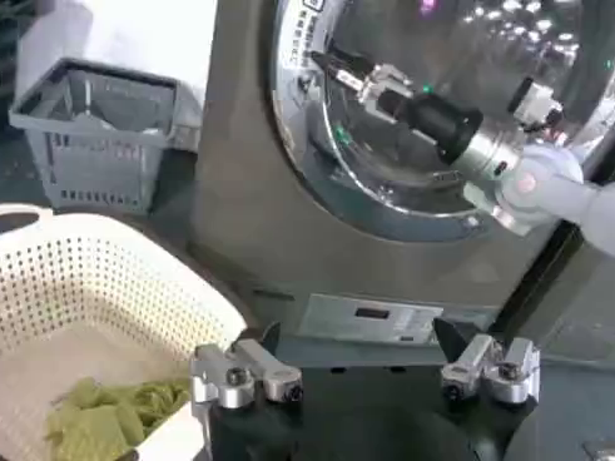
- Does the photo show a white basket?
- Yes
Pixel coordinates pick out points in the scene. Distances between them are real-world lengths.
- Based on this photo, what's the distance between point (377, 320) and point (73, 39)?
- 0.985 metres
